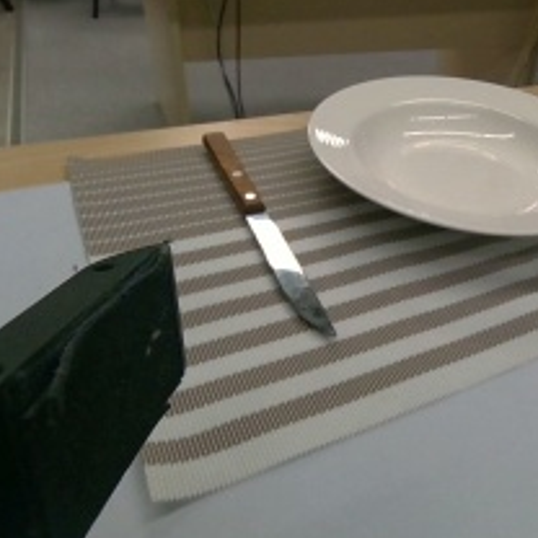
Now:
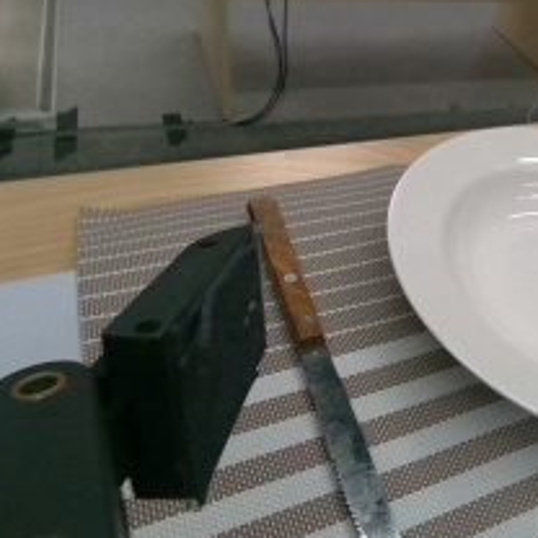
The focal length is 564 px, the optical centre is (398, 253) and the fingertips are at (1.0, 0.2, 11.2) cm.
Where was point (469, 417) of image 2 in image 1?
[377, 249]
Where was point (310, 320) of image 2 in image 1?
[253, 195]
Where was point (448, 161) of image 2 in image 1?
[356, 98]
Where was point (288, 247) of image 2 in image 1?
[235, 158]
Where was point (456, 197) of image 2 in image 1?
[365, 119]
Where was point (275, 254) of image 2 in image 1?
[225, 162]
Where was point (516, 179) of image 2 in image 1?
[413, 112]
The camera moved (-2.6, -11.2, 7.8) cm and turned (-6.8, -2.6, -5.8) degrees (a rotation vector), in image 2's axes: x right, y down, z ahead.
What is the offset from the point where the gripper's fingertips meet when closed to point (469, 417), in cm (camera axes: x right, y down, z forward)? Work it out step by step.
Match in image 1: (377, 249)
Lens distortion: small
Without the rotation = (377, 249) rotated by (6.8, 2.6, 5.8) degrees = (406, 181)
Shift in y = 181 - 417 = -236 px
Pixels from centre = 181 - 253 = -72 px
Depth = (focal length * move down - pixels from centre * move ahead) / shift = (564 * (-11.2) - (-72) * 7.8) / (-236) = (-6316.8 - (-561.6)) / (-236) = -5755.2 / (-236) = 24.4 cm
Right of the camera = (x - centre x) * depth / focal length = (469 - 398) * 24.4 / 564 = 3.1 cm
Down from the camera = (y - centre y) * depth / focal length = (417 - 253) * 24.4 / 564 = 7.1 cm
Offset = (right, down, depth) - fingertips = (3.1, 7.1, 24.4) - (1.0, 0.2, 11.2) = (2.1, 6.9, 13.2) cm
Between the fingers? no
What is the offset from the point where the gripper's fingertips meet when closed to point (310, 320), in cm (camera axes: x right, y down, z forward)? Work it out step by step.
Match in image 1: (253, 195)
Lens distortion: small
Without the rotation = (253, 195) rotated by (6.8, 2.6, 5.8) degrees = (287, 114)
Shift in y = 114 - 320 = -206 px
Pixels from centre = 114 - 253 = -139 px
Depth = (focal length * move down - pixels from centre * move ahead) / shift = (564 * (-11.2) - (-139) * 7.8) / (-206) = (-6316.8 - (-1084.2)) / (-206) = -5232.6 / (-206) = 25.4 cm
Right of the camera = (x - centre x) * depth / focal length = (310 - 398) * 25.4 / 564 = -4.0 cm
Down from the camera = (y - centre y) * depth / focal length = (320 - 253) * 25.4 / 564 = 3.0 cm
Offset = (right, down, depth) - fingertips = (-4.0, 3.0, 25.4) - (1.0, 0.2, 11.2) = (-5.0, 2.8, 14.2) cm
Between the fingers? no
